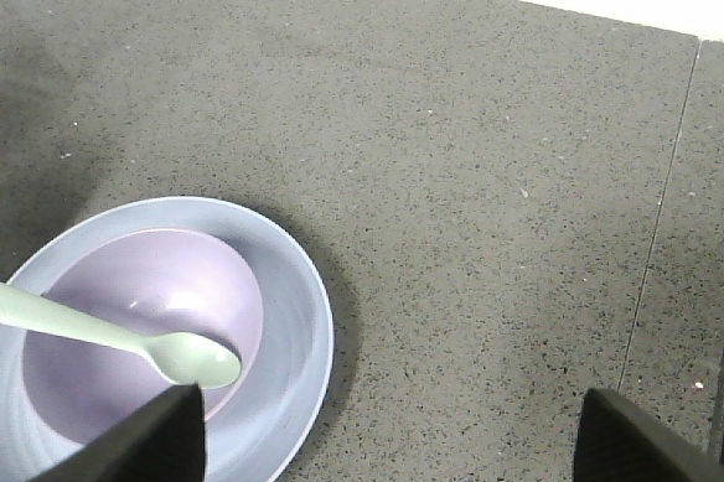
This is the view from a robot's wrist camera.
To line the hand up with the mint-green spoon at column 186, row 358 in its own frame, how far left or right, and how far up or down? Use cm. Move 12.7 cm to the left and 10.9 cm down.
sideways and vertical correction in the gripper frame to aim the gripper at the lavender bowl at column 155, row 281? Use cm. The alignment correction needed for the lavender bowl at column 155, row 281 in the tool frame is 15.7 cm to the left and 7.5 cm down.
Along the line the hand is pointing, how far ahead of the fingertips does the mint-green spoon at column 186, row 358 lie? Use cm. The mint-green spoon at column 186, row 358 is 23.4 cm ahead.
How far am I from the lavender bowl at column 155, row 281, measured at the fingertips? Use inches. 12.9 in.
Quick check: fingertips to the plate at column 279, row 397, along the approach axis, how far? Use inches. Estimated 8.9 in.
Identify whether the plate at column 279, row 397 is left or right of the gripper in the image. I'd say left.
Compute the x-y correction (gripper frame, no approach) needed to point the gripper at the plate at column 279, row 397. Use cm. The alignment correction needed for the plate at column 279, row 397 in the gripper's frame is 7.1 cm to the left and 13.2 cm down.
